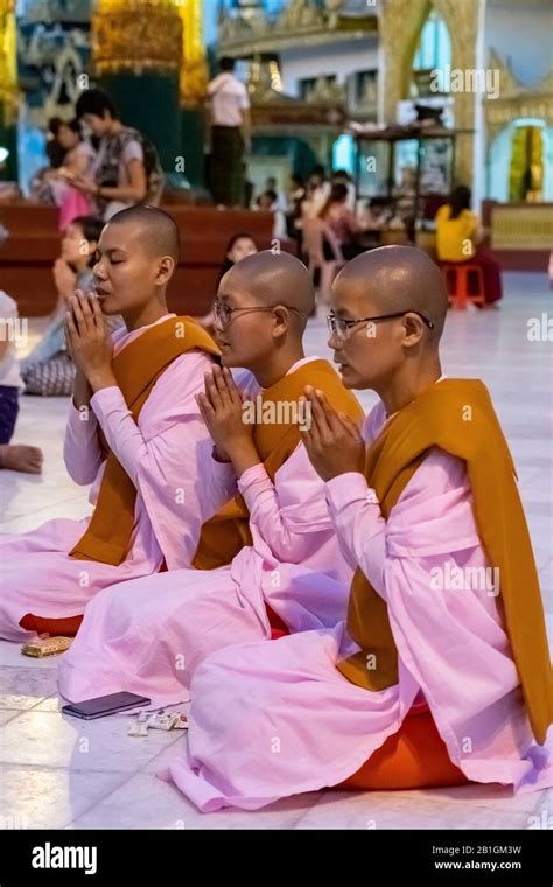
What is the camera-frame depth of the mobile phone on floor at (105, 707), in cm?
395.1
